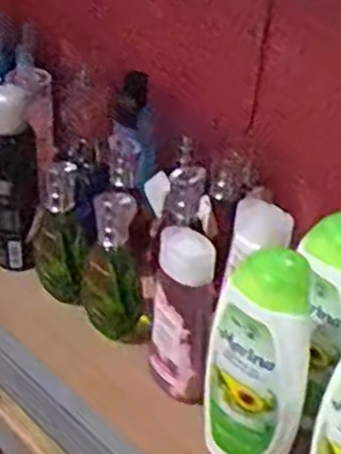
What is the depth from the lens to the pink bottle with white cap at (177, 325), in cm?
51.3
